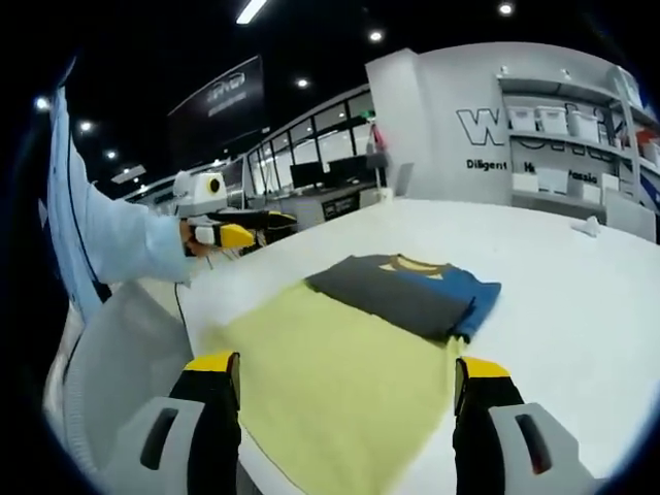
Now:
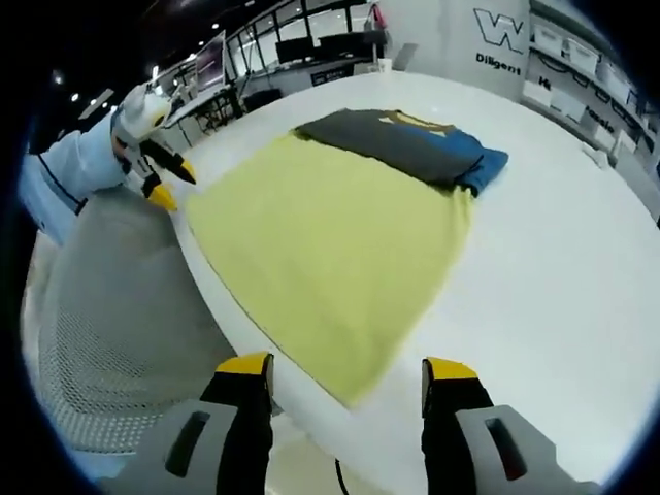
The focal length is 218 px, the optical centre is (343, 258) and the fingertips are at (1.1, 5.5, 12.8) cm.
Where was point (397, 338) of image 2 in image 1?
[389, 477]
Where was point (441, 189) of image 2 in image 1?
[436, 341]
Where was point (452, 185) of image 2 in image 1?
[445, 336]
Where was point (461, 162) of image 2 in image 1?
[454, 310]
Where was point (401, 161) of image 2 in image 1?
[399, 317]
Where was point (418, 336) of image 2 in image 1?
[408, 475]
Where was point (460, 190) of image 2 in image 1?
[453, 340]
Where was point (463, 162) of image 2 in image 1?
[456, 310]
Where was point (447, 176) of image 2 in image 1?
[441, 329]
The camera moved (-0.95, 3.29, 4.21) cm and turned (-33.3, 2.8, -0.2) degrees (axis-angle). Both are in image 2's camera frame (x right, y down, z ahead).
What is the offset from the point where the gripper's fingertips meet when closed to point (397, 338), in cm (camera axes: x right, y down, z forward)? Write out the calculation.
In image 1: (389, 477)
Lens distortion: too large to triangulate
Depth ≈ 14.5 cm
Right of the camera ≈ 3.8 cm
Down from the camera ≈ 5.7 cm
From the fingertips = (right, down, depth) - fingertips = (3.8, 5.7, 14.5) - (1.1, 5.5, 12.8) = (2.7, 0.2, 1.7) cm
Is that point where the fingertips would close? no
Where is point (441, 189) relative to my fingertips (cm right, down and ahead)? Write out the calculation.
In image 1: (436, 341)
Lens distortion: too large to triangulate
Depth ≈ 22.6 cm
Right of the camera ≈ 11.4 cm
Down from the camera ≈ -8.1 cm
From the fingertips = (right, down, depth) - fingertips = (11.4, -8.1, 22.6) - (1.1, 5.5, 12.8) = (10.3, -13.6, 9.8) cm
Is that point where the fingertips would close? no
